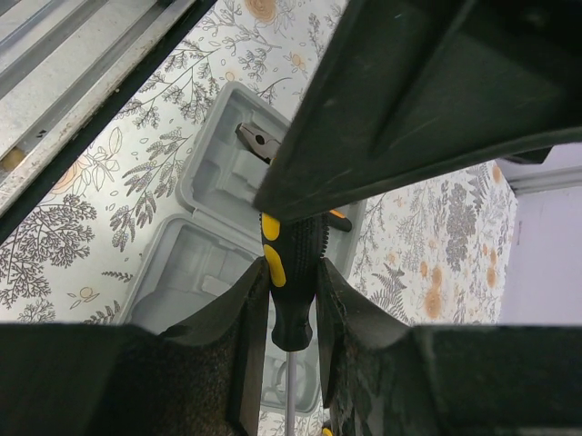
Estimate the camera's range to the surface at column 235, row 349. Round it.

0.07 m.

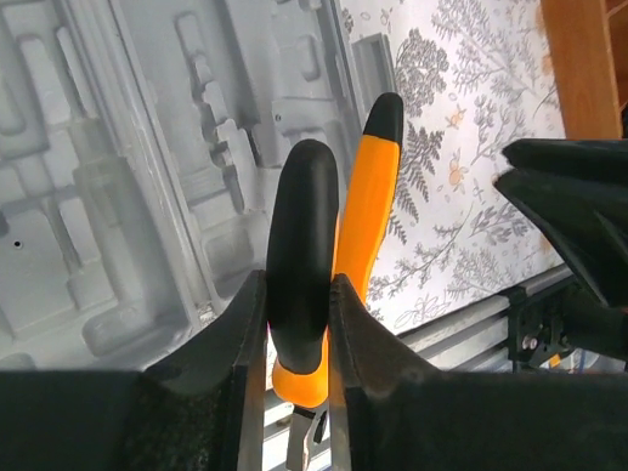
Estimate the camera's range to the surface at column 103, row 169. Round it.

0.20 m.

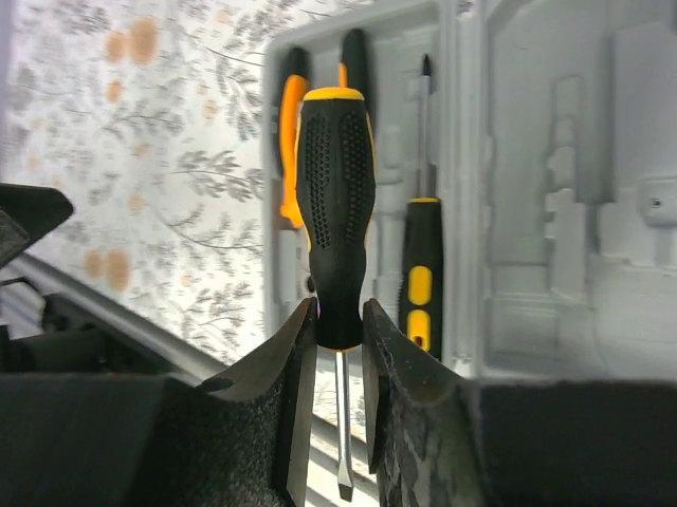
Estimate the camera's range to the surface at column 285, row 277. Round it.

0.27 m.

